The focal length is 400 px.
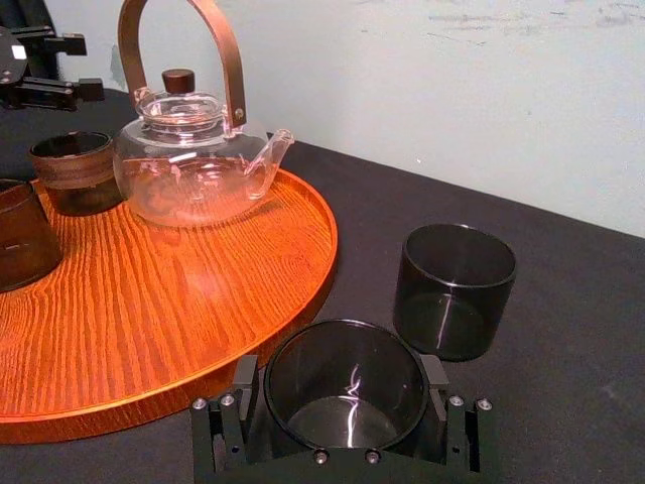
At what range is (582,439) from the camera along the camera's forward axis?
0.198 meters

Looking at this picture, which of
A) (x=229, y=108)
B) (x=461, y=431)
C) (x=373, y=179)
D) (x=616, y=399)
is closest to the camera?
(x=461, y=431)

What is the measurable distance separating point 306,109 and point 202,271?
0.316 m

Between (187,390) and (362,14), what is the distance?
41.4 centimetres

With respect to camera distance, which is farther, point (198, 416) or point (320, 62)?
point (320, 62)

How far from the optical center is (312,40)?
48.2 centimetres

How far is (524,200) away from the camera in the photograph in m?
0.418

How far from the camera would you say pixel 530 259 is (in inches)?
12.96

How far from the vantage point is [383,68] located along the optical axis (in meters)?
0.443

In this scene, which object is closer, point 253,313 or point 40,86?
point 253,313

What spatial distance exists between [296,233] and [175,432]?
0.191m

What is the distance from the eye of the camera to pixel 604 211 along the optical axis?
37.7cm

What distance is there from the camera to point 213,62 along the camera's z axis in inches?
23.65

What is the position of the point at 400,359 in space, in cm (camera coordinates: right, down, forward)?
(3.4, 5.1, 18.0)

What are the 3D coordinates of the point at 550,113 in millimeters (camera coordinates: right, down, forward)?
(211, -126, 367)

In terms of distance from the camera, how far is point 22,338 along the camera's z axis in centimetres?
24.6

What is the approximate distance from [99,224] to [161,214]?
0.234 ft

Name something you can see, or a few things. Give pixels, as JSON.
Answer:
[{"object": "glass", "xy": [345, 388]}]
